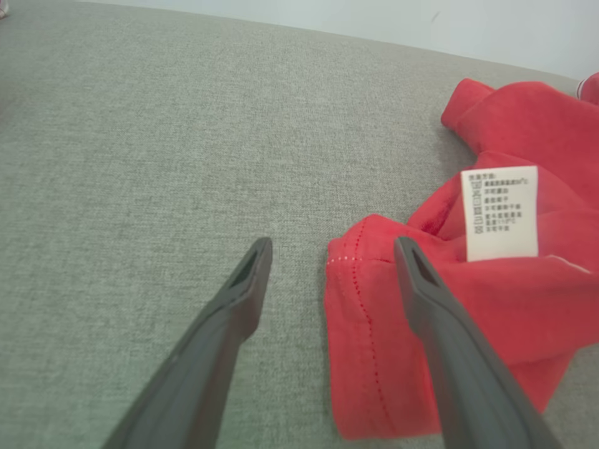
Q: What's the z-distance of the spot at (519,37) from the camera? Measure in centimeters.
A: approx. 47.6 cm
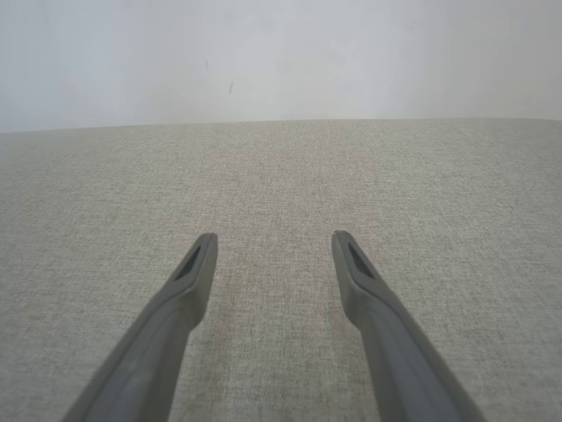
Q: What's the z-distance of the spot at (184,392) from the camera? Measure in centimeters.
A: approx. 10.1 cm
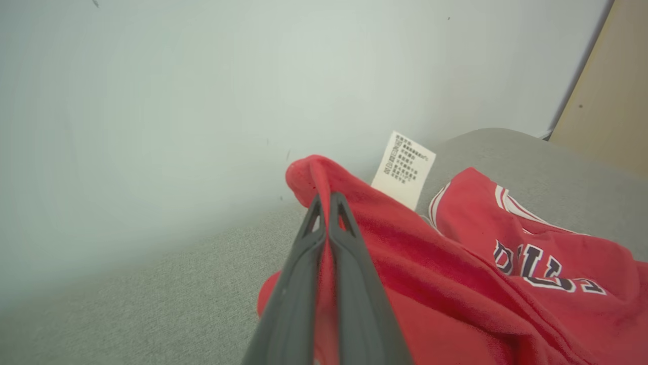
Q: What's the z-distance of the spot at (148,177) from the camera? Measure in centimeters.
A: approx. 34.6 cm
